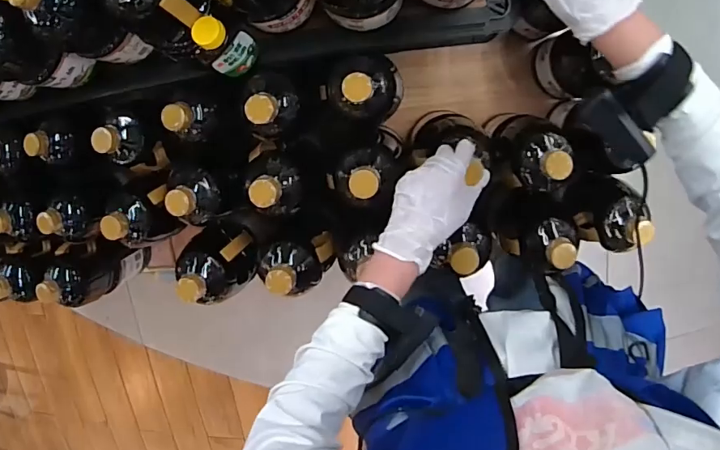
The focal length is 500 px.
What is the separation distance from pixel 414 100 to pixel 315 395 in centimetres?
55.2

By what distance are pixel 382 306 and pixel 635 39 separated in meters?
0.32

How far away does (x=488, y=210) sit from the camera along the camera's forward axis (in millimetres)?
741

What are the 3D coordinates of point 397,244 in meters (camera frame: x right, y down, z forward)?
(0.038, 0.020, 0.504)

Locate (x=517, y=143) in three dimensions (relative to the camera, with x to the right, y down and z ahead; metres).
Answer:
(0.205, -0.103, 0.615)

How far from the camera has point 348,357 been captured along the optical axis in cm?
44.0

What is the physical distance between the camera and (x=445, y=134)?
61.8 centimetres

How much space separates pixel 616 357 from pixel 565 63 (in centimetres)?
41.9

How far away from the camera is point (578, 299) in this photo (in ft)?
1.62

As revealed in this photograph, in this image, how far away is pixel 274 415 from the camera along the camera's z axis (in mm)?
400

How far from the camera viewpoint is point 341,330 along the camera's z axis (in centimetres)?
45.9

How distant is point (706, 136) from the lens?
0.28 m

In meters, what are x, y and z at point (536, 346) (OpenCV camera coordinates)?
(0.168, 0.120, 0.448)

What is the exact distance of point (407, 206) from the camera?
521mm

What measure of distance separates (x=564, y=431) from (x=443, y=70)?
659 millimetres

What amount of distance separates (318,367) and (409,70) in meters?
0.55

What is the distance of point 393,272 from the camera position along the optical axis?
1.612 ft

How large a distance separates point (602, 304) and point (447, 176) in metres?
0.22
